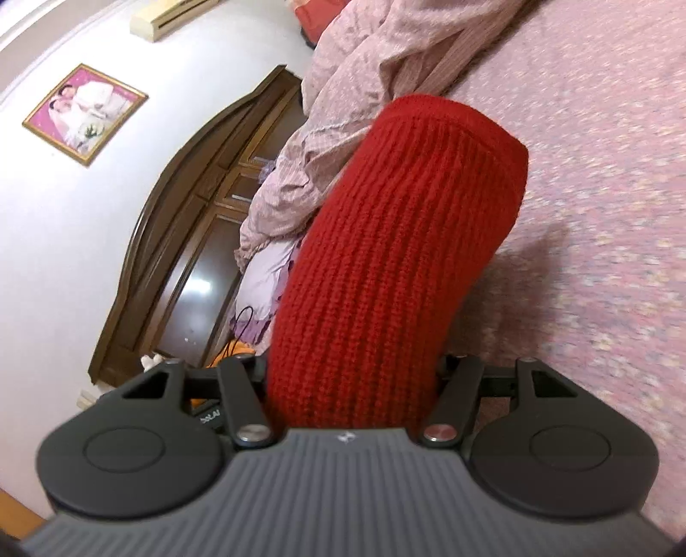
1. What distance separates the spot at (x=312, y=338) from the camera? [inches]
about 3.5 in
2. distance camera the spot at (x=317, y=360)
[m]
about 0.087 m
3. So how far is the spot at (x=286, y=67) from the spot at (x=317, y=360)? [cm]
about 239.4 cm
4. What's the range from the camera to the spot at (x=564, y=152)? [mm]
about 224 mm
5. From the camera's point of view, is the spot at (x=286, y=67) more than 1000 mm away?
yes
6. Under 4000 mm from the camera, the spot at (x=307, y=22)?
yes
